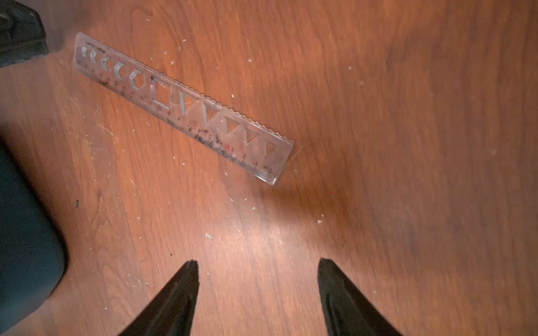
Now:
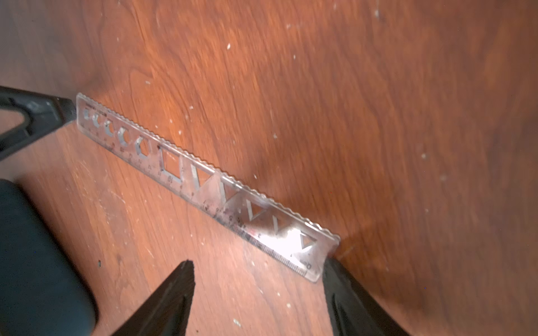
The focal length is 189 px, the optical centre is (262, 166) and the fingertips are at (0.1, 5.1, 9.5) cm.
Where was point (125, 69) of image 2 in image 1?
[128, 9]
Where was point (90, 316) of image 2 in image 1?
[60, 265]
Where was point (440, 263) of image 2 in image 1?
[360, 150]
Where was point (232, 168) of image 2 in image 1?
[214, 91]
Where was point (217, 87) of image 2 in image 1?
[207, 22]
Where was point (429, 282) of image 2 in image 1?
[353, 166]
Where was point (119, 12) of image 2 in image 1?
out of view
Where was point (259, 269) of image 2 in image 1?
[231, 179]
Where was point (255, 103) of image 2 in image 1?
[236, 34]
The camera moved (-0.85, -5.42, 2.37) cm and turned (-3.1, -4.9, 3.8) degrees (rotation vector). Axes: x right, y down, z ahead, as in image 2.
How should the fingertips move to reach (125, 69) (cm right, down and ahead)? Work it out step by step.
In image 1: (128, 9)
Lens distortion: small, but non-square pixels can throw off triangulation
Depth by eye ≈ 12.2 cm
Right of the camera ≈ -8.9 cm
Down from the camera ≈ -5.8 cm
From the fingertips = (right, down, depth) - fingertips = (-8.9, -5.8, 12.2) - (0.1, 5.1, 9.5) = (-9.0, -10.9, 2.7) cm
If I closed now, would that point be between the fingertips? no
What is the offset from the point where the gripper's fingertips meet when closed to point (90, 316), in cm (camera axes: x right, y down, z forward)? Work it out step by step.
In image 1: (60, 265)
Lens distortion: small
With the camera's turn undone = (60, 265) rotated by (3.1, 4.9, -3.8) degrees = (102, 256)
Disparity in y = 256 - 316 = -60 px
Pixels from centre = 256 - 166 = 90 px
Depth = (focal length × move down - pixels from centre × move ahead) / disparity = (189 × (-5.42) - 90 × 2.37) / (-60) = (-1024.38 - 213.3) / (-60) = -1237.68 / (-60) = 20.6 cm
Right of the camera ≈ -18.9 cm
Down from the camera ≈ 15.4 cm
From the fingertips = (right, down, depth) - fingertips = (-18.9, 15.4, 20.6) - (0.1, 5.1, 9.5) = (-19.0, 10.3, 11.1) cm
If I closed now, would that point be between the fingertips? no
